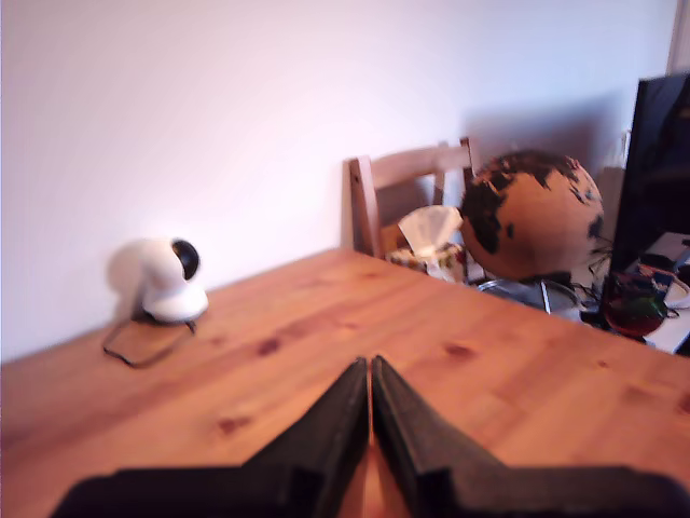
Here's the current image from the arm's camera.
**Which one is more in the foreground, the point at (x=588, y=371) or the point at (x=560, y=104)?**
the point at (x=588, y=371)

**Identify whichever of the point at (x=207, y=421) and the point at (x=277, y=162) lies farther from the camera.**
the point at (x=277, y=162)

**Checking: how far is the point at (x=124, y=27) from my camera right now?**
60.5 cm

